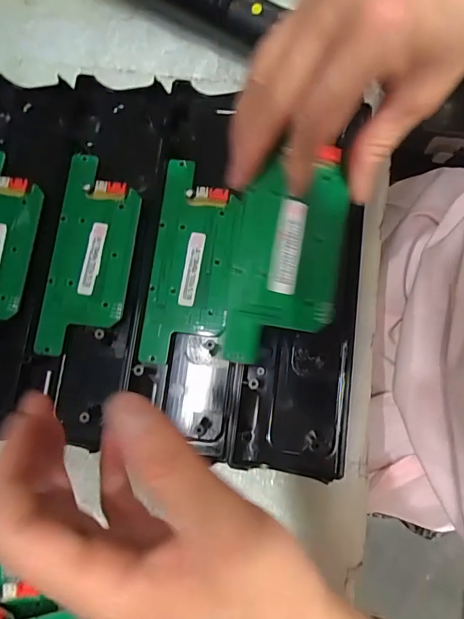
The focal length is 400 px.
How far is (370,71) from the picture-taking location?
0.524 feet

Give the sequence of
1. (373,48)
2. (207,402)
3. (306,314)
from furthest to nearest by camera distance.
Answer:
(207,402) > (306,314) > (373,48)

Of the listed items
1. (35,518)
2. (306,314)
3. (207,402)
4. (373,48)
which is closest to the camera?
(35,518)

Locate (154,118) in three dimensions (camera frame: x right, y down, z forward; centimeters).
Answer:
(-5.5, -13.7, 28.8)

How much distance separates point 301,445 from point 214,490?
0.13 m

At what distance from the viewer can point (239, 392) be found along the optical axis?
10.15 inches

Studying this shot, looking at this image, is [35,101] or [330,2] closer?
[330,2]

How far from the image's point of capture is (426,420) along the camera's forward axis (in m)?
0.25

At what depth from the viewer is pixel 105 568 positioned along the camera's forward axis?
0.13 meters

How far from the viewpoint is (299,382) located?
258 mm

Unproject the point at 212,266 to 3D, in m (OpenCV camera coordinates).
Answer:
(-0.013, -0.029, 0.265)

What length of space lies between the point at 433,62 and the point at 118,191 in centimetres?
19.1

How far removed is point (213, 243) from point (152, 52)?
0.529 feet

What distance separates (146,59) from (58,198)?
126 mm

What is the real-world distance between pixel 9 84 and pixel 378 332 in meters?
0.33

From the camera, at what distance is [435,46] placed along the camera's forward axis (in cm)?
16.0

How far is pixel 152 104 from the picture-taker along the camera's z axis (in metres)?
0.29

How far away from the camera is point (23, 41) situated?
0.31 meters

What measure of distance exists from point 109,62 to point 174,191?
0.12 metres

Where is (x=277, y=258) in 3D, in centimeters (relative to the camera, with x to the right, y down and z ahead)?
(2.4, -2.7, 21.1)

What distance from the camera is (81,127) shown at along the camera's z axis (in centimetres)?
29.0

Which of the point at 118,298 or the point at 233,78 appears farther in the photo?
the point at 233,78
